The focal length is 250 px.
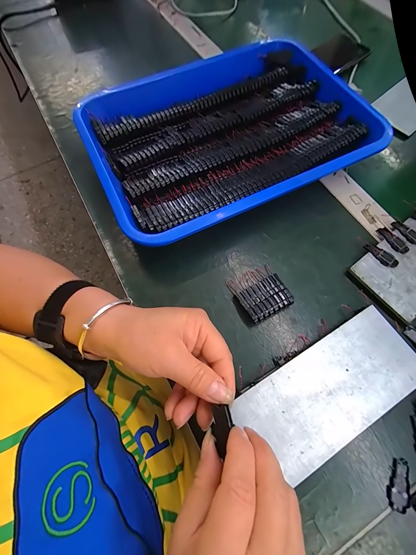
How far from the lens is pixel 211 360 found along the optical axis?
19.5cm

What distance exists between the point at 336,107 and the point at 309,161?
0.113 meters

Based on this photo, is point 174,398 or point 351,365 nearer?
point 174,398

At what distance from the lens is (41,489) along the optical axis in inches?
6.22

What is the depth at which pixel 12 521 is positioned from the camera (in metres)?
0.144

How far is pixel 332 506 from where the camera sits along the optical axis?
0.682 feet

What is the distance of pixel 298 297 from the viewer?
0.910 ft

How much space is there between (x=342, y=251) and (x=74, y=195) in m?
1.404

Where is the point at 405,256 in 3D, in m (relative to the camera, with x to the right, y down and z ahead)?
(0.231, -0.024, 0.288)

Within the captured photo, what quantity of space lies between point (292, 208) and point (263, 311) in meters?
0.149

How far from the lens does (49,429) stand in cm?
17.2

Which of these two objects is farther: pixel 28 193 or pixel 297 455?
pixel 28 193

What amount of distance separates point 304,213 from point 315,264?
0.073 meters

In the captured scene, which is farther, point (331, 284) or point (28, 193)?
point (28, 193)

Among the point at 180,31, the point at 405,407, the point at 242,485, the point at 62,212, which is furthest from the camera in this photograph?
the point at 62,212

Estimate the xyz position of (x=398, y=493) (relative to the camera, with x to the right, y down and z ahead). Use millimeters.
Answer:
(163, 185, 211)

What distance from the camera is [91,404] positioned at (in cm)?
20.6

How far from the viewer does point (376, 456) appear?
221mm

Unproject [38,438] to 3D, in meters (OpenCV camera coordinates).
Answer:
(-0.115, 0.109, 0.166)

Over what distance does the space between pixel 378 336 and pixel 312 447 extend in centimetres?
12.3

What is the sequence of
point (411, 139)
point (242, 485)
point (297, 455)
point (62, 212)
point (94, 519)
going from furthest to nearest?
point (62, 212)
point (411, 139)
point (297, 455)
point (94, 519)
point (242, 485)

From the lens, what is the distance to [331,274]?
289 mm

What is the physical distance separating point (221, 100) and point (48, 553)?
0.489 meters
